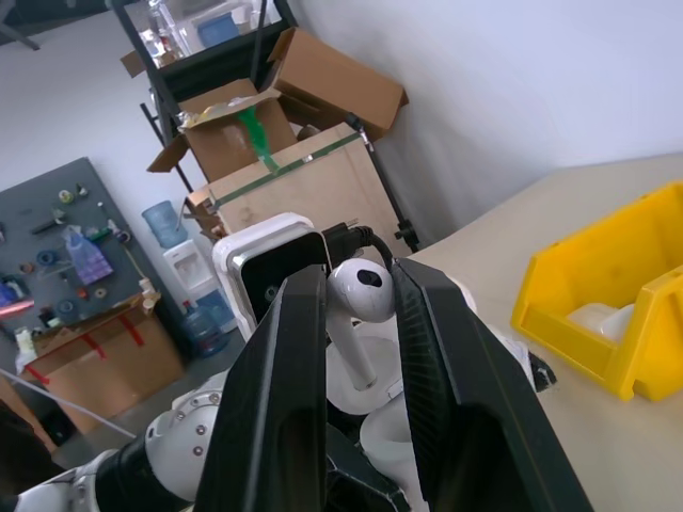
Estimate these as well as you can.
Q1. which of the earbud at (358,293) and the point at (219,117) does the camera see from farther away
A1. point at (219,117)

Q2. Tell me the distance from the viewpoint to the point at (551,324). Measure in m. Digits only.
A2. 0.327

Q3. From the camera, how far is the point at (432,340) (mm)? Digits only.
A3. 67

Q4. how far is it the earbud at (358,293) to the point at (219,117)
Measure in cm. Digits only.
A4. 103.5

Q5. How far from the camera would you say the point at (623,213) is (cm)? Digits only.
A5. 36.4

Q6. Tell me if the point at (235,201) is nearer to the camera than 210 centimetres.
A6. yes

